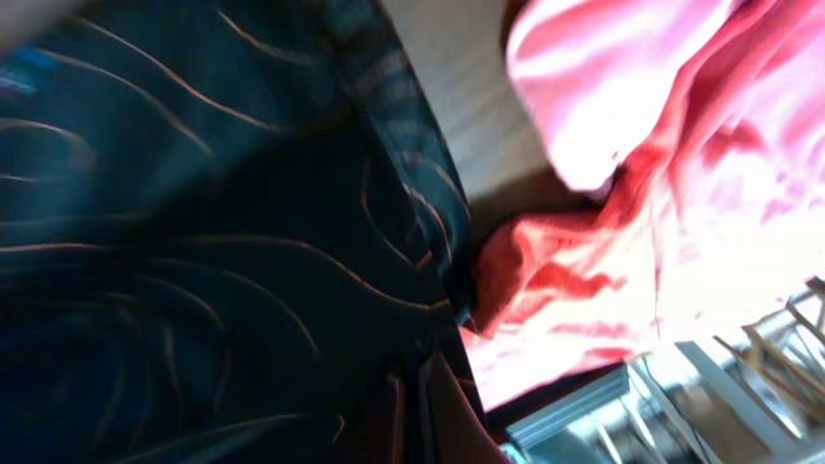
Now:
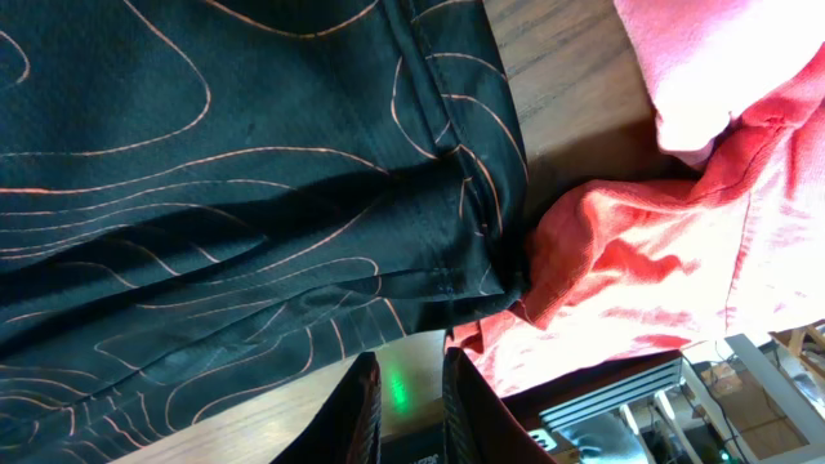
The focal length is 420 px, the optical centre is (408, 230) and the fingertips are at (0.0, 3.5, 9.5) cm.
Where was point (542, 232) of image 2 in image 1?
[484, 260]
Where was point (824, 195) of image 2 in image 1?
[706, 217]
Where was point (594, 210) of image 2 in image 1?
[525, 240]
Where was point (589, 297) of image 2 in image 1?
[534, 314]
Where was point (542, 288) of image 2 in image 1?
[486, 305]
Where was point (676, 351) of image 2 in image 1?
[621, 361]
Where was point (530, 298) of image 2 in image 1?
[477, 314]
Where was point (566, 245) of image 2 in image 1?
[502, 269]
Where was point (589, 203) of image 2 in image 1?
[519, 234]
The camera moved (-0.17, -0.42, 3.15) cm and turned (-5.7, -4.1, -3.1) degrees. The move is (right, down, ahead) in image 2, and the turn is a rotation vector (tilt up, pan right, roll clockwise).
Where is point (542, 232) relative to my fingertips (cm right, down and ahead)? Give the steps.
Same point in image 1: (484, 260)
Lens distortion: small
With the camera's turn undone = (484, 260) rotated by (5.7, 4.1, 3.1) degrees = (515, 223)
Parallax in x = 515 - 542 = -27 px
Pixels from centre = 515 - 408 = 107 px
Depth = (focal length * move right - pixels from centre * move ahead) / parallax = (420 * (-0.17) - 107 * 3.15) / (-27) = (-71.4 - 337.05) / (-27) = -408.45 / (-27) = 15.1 cm
Right of the camera = (x - centre x) * depth / focal length = (542 - 408) * 15.1 / 420 = 4.8 cm
Down from the camera = (y - centre y) * depth / focal length = (232 - 230) * 15.1 / 420 = 0.1 cm
Offset = (right, down, depth) - fingertips = (4.8, 0.1, 15.1) - (0.0, 3.5, 9.5) = (4.8, -3.4, 5.6) cm
If I closed now, would that point be between the fingertips? no
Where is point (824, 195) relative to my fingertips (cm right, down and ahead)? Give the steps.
Same point in image 1: (706, 217)
Lens distortion: small
With the camera's turn undone = (706, 217) rotated by (5.7, 4.1, 3.1) degrees = (757, 191)
Parallax in x = 757 - 824 = -67 px
Pixels from centre = 757 - 408 = 349 px
Depth = (focal length * move right - pixels from centre * move ahead) / parallax = (420 * (-0.17) - 349 * 3.15) / (-67) = (-71.4 - 1099.35) / (-67) = -1170.75 / (-67) = 17.5 cm
Right of the camera ≈ 17.5 cm
Down from the camera ≈ -1.5 cm
Offset = (right, down, depth) - fingertips = (17.5, -1.5, 17.5) - (0.0, 3.5, 9.5) = (17.5, -5.0, 8.0) cm
If I closed now, would that point be between the fingertips? no
